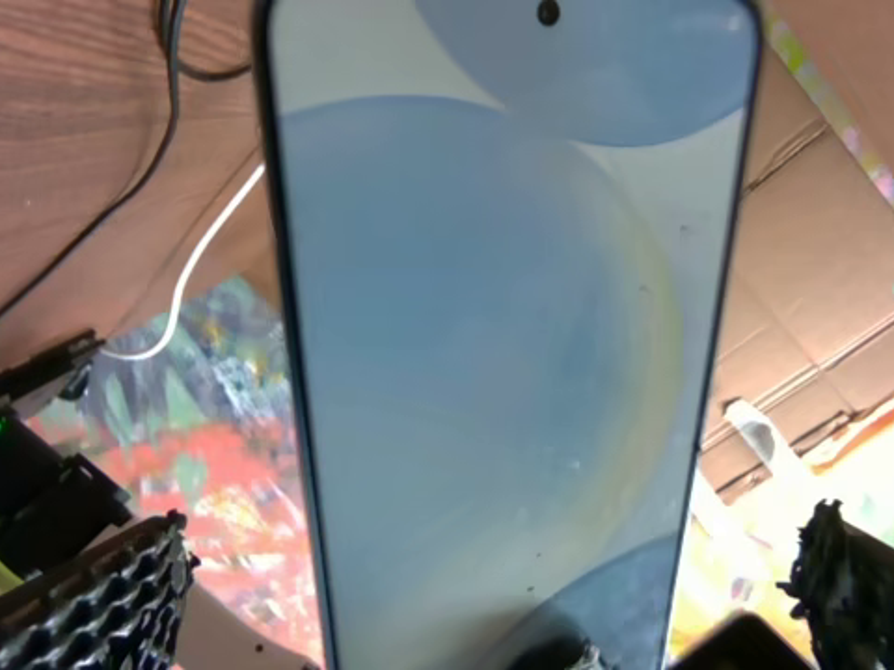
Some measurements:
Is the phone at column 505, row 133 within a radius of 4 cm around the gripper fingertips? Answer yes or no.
No.
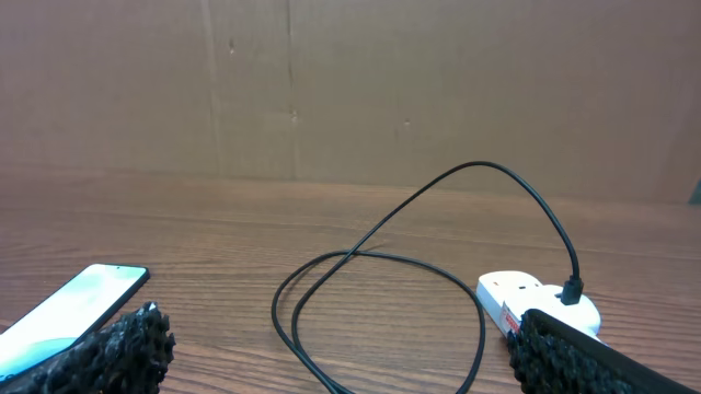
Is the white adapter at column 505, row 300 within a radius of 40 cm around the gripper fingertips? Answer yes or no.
Yes.
